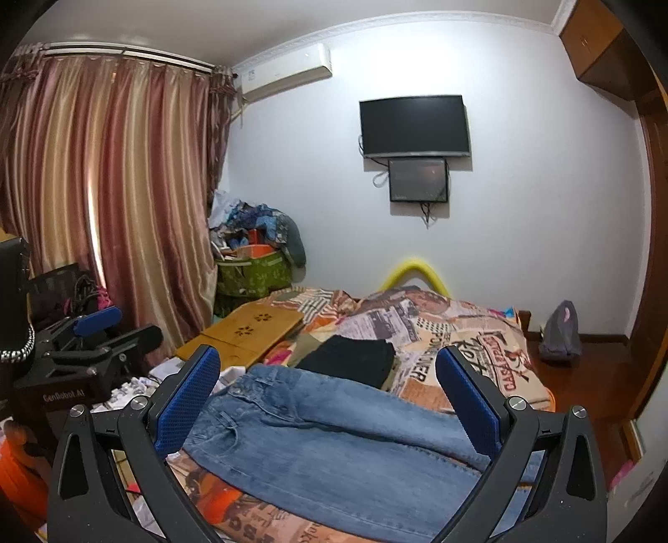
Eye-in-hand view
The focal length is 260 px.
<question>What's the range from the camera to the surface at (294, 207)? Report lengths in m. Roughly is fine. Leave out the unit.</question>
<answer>2.0</answer>
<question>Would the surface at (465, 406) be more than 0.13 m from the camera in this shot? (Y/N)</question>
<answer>N</answer>
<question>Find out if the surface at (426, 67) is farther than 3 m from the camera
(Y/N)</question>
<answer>N</answer>
